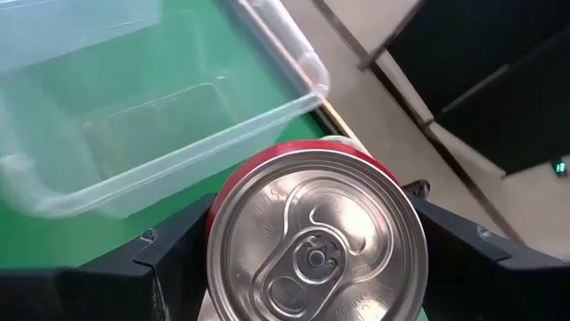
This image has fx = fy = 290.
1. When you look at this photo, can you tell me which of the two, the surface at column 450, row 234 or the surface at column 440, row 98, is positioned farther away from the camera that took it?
Comparing how far the surface at column 450, row 234 and the surface at column 440, row 98 are from the camera, the farther is the surface at column 440, row 98.
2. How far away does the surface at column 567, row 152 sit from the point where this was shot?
The surface at column 567, row 152 lies at roughly 127.0cm from the camera.
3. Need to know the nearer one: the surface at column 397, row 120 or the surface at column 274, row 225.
Of the surface at column 397, row 120 and the surface at column 274, row 225, the camera is closer to the surface at column 274, row 225.
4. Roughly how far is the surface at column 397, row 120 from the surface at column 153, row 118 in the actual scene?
A string stretched from the surface at column 397, row 120 to the surface at column 153, row 118 would measure 144.1cm.
